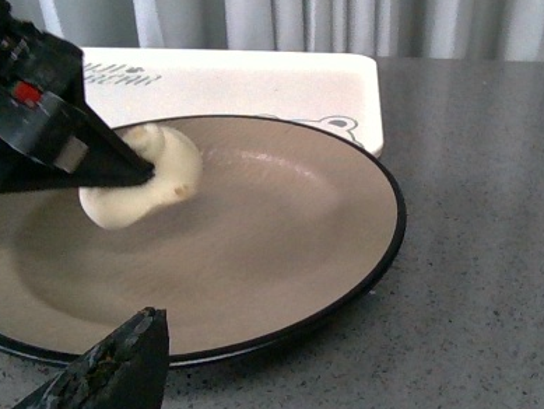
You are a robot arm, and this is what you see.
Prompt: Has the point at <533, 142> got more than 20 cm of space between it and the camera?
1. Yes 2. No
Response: 1.

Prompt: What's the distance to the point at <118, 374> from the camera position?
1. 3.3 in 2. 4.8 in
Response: 1.

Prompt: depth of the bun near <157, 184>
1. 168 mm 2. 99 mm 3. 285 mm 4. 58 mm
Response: 3.

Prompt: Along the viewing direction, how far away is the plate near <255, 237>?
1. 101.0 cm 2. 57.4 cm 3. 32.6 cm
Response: 3.

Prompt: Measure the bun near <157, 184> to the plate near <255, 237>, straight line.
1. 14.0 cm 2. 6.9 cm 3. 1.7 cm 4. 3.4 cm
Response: 2.

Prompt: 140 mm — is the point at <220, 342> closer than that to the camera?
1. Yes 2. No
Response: 2.

